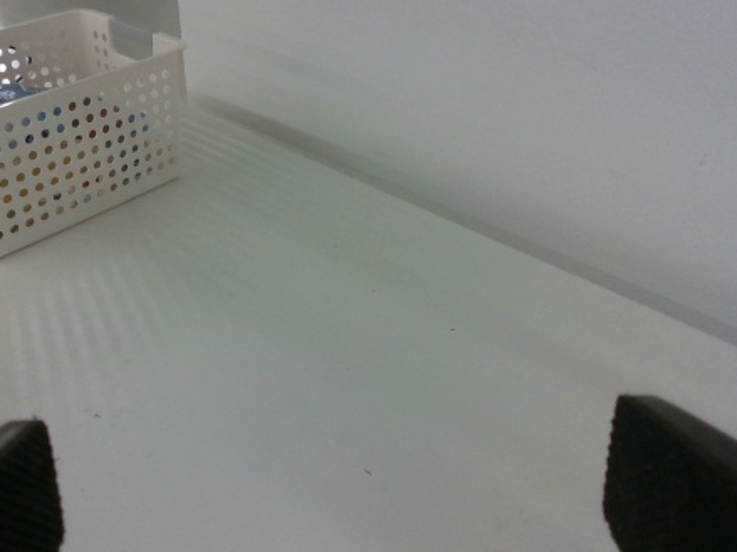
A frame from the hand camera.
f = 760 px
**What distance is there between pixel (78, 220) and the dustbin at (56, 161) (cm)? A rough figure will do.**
Around 7 cm.

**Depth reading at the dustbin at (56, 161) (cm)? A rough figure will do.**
Around 69 cm.

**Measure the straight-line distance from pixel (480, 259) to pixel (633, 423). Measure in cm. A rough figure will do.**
Around 59 cm.

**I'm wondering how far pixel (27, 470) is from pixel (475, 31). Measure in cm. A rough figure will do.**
Around 68 cm.

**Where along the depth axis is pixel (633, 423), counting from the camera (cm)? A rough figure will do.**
Around 11 cm.

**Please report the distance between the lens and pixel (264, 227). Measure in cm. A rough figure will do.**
Around 73 cm.

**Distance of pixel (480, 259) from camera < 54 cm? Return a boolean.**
False

